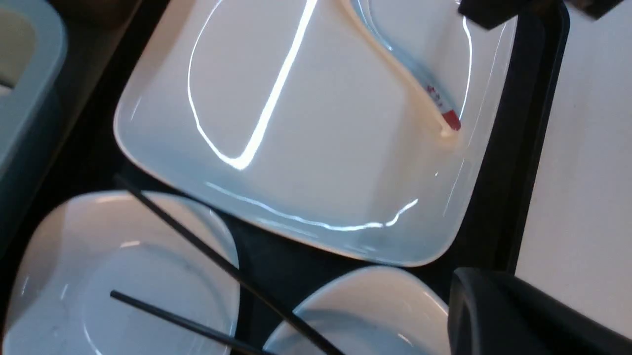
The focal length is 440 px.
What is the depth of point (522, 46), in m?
0.336
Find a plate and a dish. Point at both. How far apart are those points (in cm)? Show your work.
Plate: pixel (104, 247), depth ≈ 27.5 cm
Dish: pixel (376, 322), depth ≈ 27.6 cm
Offset in the image plane ≈ 17.3 cm
Depth offset = 27.6 − 27.5 = 0.1 cm
Total distance = √(offset in the image plane² + depth offset²) = √(17.3² + 0.1²) = 17.3 cm
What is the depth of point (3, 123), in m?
0.217
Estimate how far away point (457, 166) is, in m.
0.306
